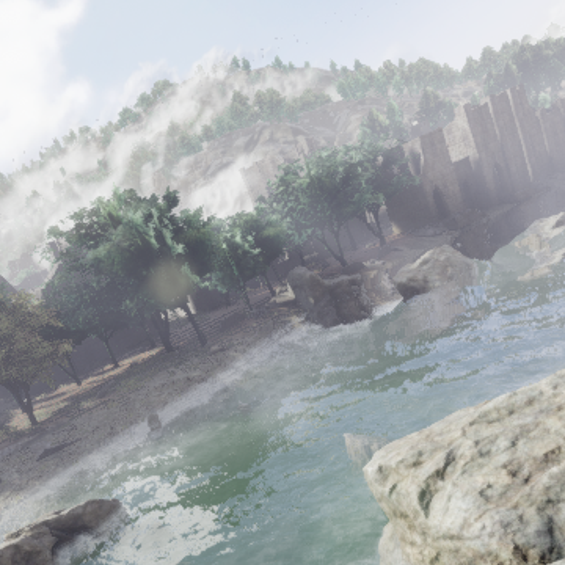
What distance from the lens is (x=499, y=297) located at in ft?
110

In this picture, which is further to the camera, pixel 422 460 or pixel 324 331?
pixel 324 331

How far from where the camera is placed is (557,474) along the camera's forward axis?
8.99m

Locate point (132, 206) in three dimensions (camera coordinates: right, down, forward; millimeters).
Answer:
(-10488, -5166, 34488)

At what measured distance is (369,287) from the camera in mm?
45621

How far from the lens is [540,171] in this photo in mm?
74319

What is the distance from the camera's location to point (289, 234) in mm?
51339

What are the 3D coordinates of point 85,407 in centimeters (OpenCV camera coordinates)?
(-1216, 770, 2904)

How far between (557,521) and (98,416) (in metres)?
24.4

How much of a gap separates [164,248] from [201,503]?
19875 millimetres

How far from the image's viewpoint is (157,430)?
24596 mm

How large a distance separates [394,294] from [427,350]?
15.3 m

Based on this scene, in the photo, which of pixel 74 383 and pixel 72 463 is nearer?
pixel 72 463

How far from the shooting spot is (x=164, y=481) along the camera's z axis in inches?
789

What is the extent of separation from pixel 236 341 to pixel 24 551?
78.7 feet

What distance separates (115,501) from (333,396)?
11.9 m

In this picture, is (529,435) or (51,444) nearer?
(529,435)

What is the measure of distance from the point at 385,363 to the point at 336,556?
15201 mm

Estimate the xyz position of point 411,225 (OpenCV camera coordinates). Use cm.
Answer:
(1509, -648, 6390)

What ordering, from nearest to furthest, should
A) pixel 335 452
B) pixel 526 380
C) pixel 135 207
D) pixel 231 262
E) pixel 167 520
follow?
1. pixel 167 520
2. pixel 335 452
3. pixel 526 380
4. pixel 135 207
5. pixel 231 262

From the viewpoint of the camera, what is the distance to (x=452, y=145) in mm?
69236

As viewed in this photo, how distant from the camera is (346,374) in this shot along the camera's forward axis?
1067 inches

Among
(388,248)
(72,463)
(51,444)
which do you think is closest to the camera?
(72,463)
